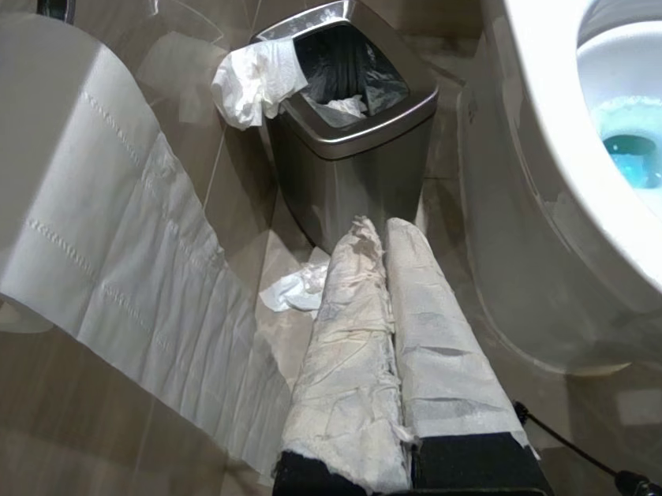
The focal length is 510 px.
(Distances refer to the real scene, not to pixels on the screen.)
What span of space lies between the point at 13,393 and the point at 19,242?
176 millimetres

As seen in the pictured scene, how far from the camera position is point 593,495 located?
2.072ft

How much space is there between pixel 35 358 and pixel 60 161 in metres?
0.182

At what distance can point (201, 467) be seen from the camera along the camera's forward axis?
592 mm

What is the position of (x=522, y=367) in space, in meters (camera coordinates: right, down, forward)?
(0.274, 0.170, 0.719)

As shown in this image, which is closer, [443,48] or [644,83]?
[644,83]

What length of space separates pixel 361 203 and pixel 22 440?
50.0 centimetres

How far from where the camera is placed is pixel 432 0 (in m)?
1.009

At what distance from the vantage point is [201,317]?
281 mm

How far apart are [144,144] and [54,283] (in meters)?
0.072

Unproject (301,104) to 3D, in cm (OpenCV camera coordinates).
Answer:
(-3.5, -17.0, 61.4)

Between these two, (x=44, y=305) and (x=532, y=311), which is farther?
(x=532, y=311)

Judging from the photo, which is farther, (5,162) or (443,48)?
(443,48)

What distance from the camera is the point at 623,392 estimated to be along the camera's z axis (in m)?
0.692

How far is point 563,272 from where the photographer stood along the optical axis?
45.8cm

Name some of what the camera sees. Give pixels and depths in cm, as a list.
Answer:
- waste bin (345, 158): 61.3 cm

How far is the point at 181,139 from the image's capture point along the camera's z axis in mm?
489

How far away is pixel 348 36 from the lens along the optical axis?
70.8 cm
